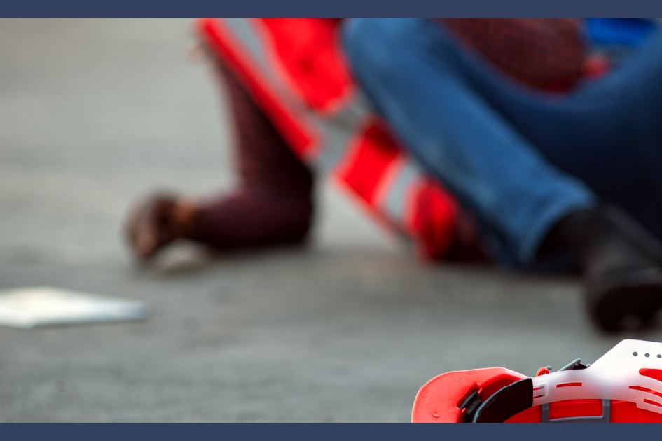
Q: is the black leather shoe seen at (623, 268) thinner than 0.17 metres across
(A) Yes
(B) No
A: (A)
Q: ok so the black leather shoe seen at (623, 268) and the orange safety vest seen at (334, 121), which one is further away from the camera in this shot
(A) the black leather shoe
(B) the orange safety vest
A: (B)
